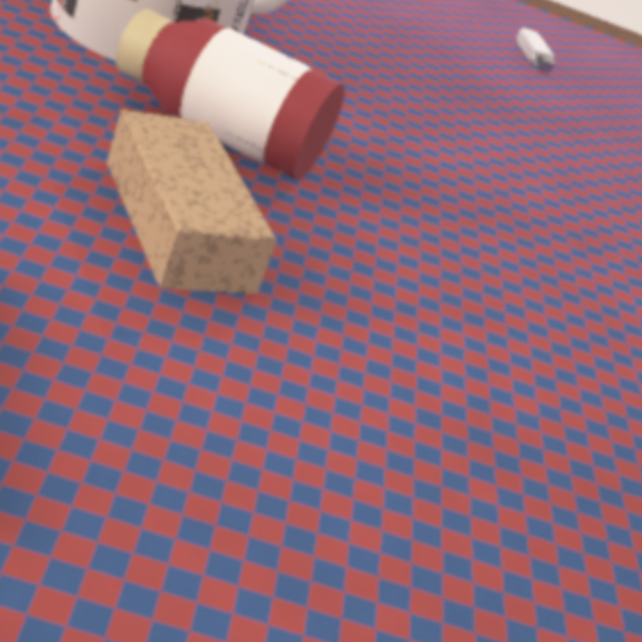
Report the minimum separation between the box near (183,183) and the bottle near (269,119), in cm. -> 2.1 centimetres
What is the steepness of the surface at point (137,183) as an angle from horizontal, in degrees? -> 90 degrees
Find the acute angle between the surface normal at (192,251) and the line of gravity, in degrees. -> 90 degrees
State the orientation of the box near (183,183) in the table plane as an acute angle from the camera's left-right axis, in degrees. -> 68 degrees
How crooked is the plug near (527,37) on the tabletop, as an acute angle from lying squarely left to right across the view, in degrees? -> 83 degrees
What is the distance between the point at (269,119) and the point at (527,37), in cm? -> 36.1 centimetres
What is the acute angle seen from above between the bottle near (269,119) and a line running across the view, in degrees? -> 22 degrees
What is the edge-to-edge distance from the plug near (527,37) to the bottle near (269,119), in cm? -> 28.6 centimetres
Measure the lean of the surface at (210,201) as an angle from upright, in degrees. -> 90 degrees
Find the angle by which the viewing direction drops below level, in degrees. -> 31 degrees
